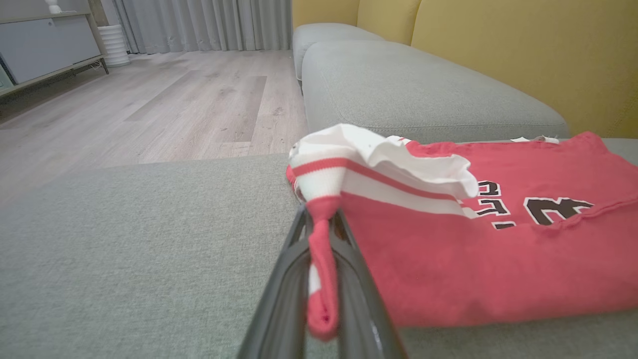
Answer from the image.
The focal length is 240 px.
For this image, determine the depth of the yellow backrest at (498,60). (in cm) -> 76.3 cm
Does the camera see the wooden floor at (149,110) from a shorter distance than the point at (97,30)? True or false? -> true
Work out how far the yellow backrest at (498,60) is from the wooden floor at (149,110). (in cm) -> 172.0 cm
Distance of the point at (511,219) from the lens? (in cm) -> 18.8 cm
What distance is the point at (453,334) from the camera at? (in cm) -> 12.9 cm
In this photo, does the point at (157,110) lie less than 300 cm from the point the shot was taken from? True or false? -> true
